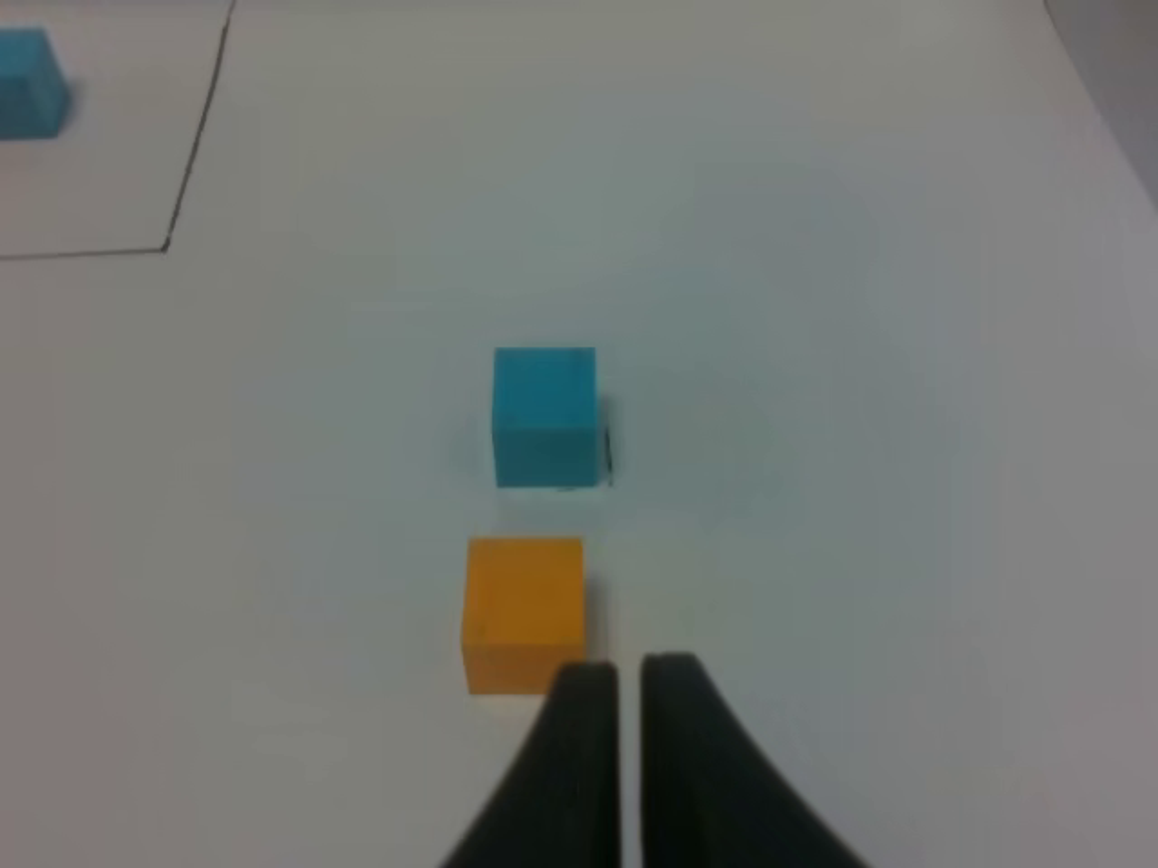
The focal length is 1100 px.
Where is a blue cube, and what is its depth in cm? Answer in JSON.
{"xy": [545, 411], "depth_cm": 41.9}
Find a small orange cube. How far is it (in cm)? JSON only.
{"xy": [525, 632], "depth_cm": 36.1}
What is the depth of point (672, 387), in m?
0.478
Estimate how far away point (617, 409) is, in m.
0.469
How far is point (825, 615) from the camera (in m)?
0.409
